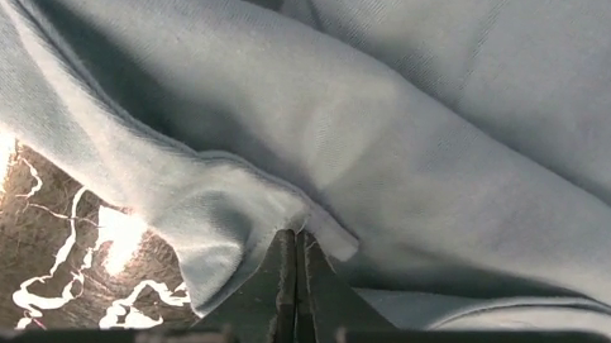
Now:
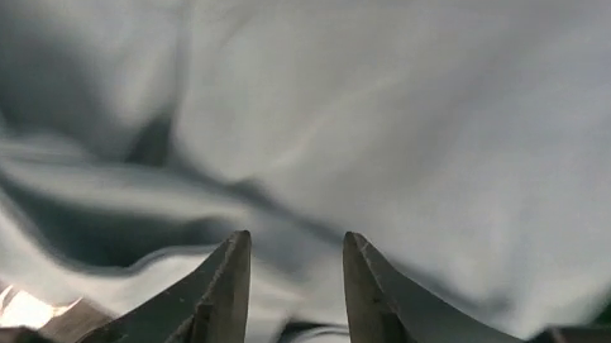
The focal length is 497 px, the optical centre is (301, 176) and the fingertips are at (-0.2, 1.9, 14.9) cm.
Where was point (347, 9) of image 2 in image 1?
out of view
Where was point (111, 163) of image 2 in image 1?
out of view
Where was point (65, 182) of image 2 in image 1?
[125, 5]
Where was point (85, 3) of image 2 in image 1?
out of view
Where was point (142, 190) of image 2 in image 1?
[241, 33]
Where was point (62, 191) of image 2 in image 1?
[121, 19]
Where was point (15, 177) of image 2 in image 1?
out of view
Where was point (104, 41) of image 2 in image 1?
out of view
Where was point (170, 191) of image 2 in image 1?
[284, 41]
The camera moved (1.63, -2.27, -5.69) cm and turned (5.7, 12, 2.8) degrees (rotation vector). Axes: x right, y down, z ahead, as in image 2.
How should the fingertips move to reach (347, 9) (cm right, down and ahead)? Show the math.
Same point in image 1: out of view, so can't triangulate
Depth ≈ 14.7 cm
Right of the camera = (x - centre x) · depth / focal length = (347 - 301) · 14.7 / 497 = 1.4 cm
Down from the camera = (y - centre y) · depth / focal length = (9 - 176) · 14.7 / 497 = -4.9 cm
Offset = (right, down, depth) - fingertips = (1.4, -4.9, 14.7) - (-0.2, 1.9, 14.9) = (1.6, -6.8, -0.2) cm
If I closed now, would that point be between the fingertips? no
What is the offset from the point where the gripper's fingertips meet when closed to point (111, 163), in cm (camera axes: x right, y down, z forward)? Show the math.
Same point in image 1: out of view, so can't triangulate
Depth ≈ 15.5 cm
Right of the camera = (x - centre x) · depth / focal length = (111 - 301) · 15.5 / 497 = -5.9 cm
Down from the camera = (y - centre y) · depth / focal length = (163 - 176) · 15.5 / 497 = -0.4 cm
Offset = (right, down, depth) - fingertips = (-5.9, -0.4, 15.5) - (-0.2, 1.9, 14.9) = (-5.7, -2.3, 0.6) cm
If I closed now, would that point be between the fingertips? no
